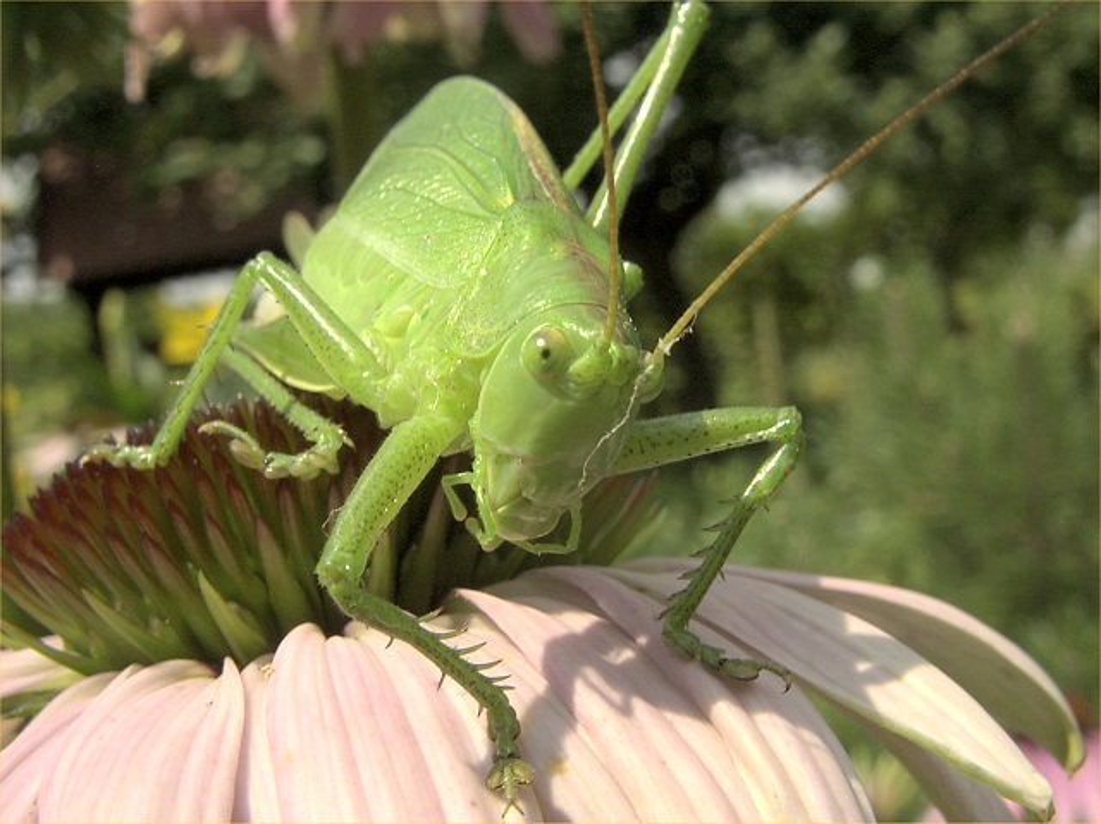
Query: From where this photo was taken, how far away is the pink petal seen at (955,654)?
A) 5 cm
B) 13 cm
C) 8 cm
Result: C
